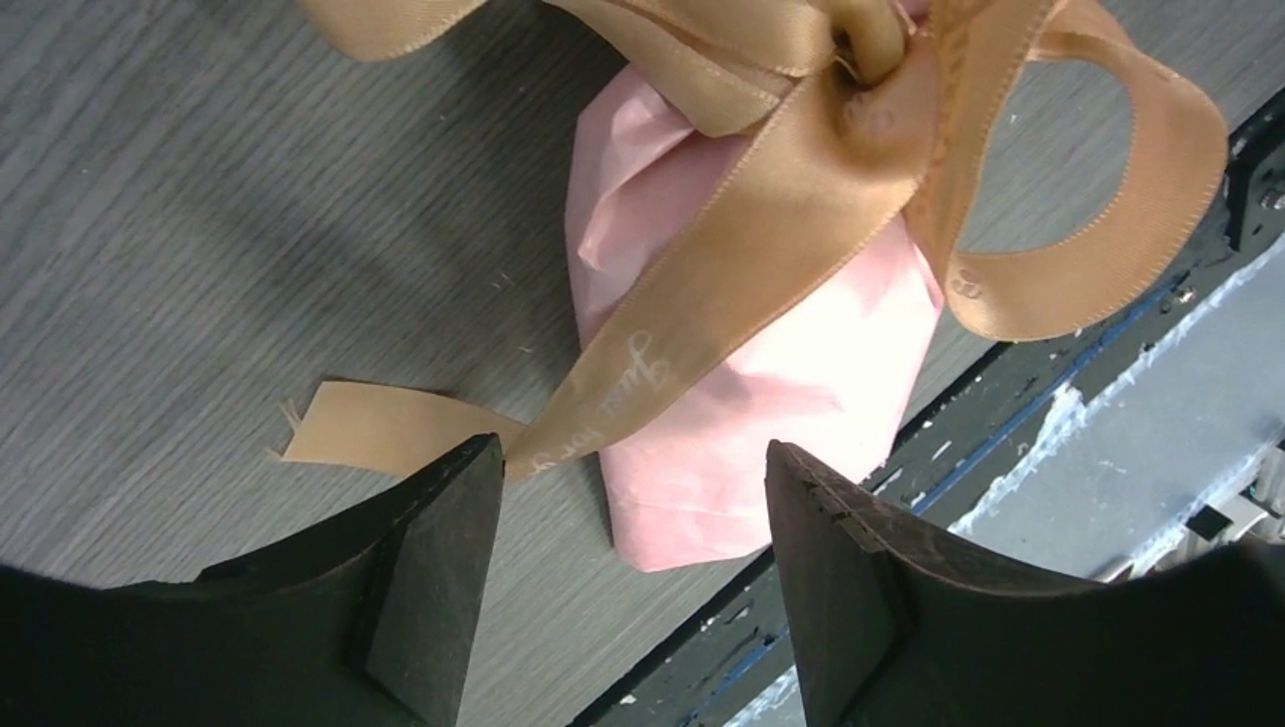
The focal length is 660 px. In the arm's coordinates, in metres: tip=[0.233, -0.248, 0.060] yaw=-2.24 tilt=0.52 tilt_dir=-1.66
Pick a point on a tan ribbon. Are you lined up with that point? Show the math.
Tan ribbon: at (862, 155)
Where the gripper would land: (620, 434)
Gap right in the picture ≈ 0.027 m
Gap up in the picture ≈ 0.071 m
Picture right, in the arm's axes = (cos(yaw), sin(yaw)) = (cos(-2.24), sin(-2.24)) = (-0.620, -0.784)
Picture up, in the arm's axes = (-sin(yaw), cos(yaw)) = (0.784, -0.620)
Move = gap right * picture right + gap up * picture up = 0.027 * (-0.620, -0.784) + 0.071 * (0.784, -0.620) = (0.039, -0.065) m
Target = tip + move = (0.233, -0.248) + (0.039, -0.065) = (0.272, -0.313) m
Distance to move = sqrt(0.039^2 + (-0.065)^2) = 0.076 m
Lined up (within 0.02 m)? 0.076 >= 0.02, so no
